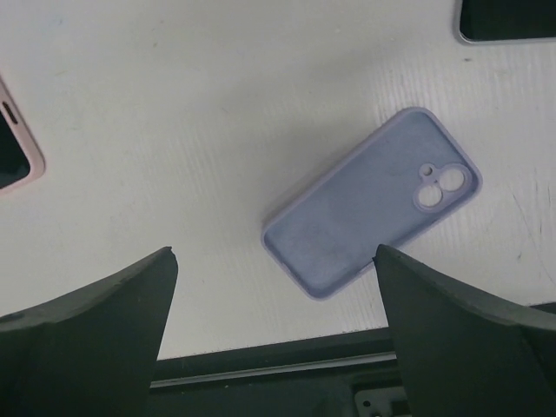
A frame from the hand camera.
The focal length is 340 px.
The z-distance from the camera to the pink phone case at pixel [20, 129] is 10.9 inches.
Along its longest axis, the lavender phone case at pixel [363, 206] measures 6.1 inches.
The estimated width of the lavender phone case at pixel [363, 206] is 3.0 inches.
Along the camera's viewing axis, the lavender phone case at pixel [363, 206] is 9.8 inches out.
